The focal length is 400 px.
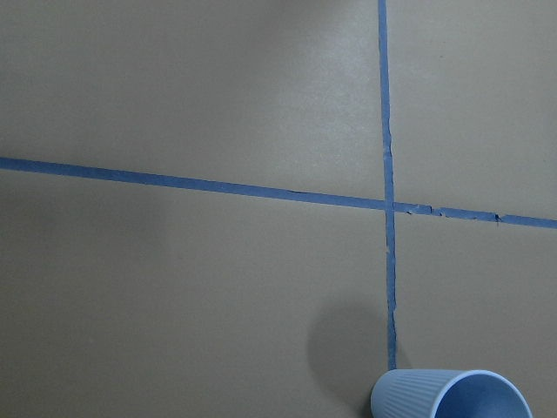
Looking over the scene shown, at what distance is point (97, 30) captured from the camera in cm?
37.1

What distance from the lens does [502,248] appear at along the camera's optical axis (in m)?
0.422

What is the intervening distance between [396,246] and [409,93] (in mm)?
170

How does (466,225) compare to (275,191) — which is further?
(466,225)

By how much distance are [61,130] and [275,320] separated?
9.64 inches

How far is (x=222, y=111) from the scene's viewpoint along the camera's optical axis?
0.382 meters

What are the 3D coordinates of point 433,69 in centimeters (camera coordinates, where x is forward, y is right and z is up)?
(45.4, 17.4, 15.9)

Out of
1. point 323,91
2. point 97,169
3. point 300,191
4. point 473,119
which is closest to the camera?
point 97,169

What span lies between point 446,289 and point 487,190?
0.122m

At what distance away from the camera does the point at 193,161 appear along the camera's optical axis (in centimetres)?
36.5

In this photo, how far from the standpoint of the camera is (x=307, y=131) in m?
0.399

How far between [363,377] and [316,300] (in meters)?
0.079

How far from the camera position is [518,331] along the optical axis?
1.327ft

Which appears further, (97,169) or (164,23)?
(164,23)

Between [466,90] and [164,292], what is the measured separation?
0.389m

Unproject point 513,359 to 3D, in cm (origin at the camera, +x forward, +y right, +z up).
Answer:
(39.6, 23.1, -14.5)

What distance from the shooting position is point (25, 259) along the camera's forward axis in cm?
31.5

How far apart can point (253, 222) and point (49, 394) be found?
0.672 ft

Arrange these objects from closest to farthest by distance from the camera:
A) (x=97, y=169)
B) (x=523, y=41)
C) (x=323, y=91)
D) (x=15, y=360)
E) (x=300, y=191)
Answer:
(x=15, y=360)
(x=97, y=169)
(x=300, y=191)
(x=323, y=91)
(x=523, y=41)

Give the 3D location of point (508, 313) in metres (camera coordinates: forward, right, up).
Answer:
(0.406, 0.231, -0.102)

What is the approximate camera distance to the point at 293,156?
38.9 centimetres

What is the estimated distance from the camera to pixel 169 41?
386 mm
